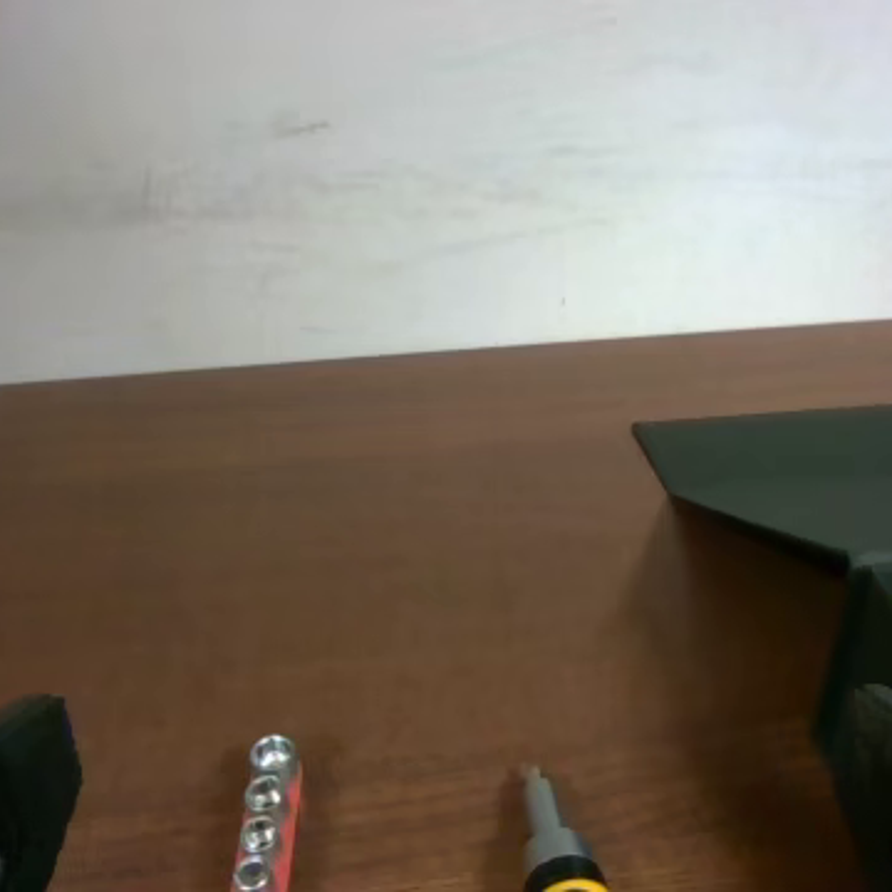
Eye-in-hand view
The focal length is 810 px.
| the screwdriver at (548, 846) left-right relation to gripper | right |
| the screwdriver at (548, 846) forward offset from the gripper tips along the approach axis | 3.7 inches |
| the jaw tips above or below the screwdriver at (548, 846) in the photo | above |
